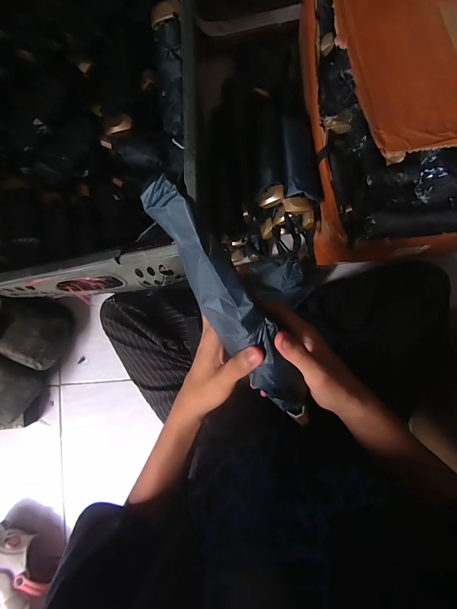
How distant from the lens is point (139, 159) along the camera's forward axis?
471 mm

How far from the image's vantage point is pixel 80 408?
2.220 feet

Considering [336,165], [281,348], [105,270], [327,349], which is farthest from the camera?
[336,165]

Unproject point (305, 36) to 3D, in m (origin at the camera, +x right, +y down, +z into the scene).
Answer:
(0.139, -0.487, 0.501)

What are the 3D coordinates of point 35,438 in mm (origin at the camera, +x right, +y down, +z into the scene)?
(-473, 330, 678)

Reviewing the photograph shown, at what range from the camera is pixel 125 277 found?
37.4cm

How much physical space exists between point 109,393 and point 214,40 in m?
0.861

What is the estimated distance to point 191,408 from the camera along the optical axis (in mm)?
278

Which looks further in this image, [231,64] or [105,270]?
[231,64]

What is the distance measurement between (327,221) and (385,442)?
359 millimetres

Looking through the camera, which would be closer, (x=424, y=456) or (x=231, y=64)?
(x=424, y=456)

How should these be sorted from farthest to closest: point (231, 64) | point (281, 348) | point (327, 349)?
point (231, 64) > point (327, 349) > point (281, 348)

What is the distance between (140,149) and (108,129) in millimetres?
59

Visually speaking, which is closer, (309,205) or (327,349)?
(327,349)

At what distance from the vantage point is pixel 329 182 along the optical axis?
464mm

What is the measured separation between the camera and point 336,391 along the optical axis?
0.819 feet

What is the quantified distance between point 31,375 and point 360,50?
0.812 meters

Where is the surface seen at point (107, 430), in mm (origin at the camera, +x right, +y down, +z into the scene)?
(-291, 304, 666)

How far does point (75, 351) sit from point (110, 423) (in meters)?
0.193

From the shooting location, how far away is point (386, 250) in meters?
0.458

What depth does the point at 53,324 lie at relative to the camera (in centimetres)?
61.0

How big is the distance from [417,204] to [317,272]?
0.233 meters

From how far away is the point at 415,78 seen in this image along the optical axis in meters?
0.330
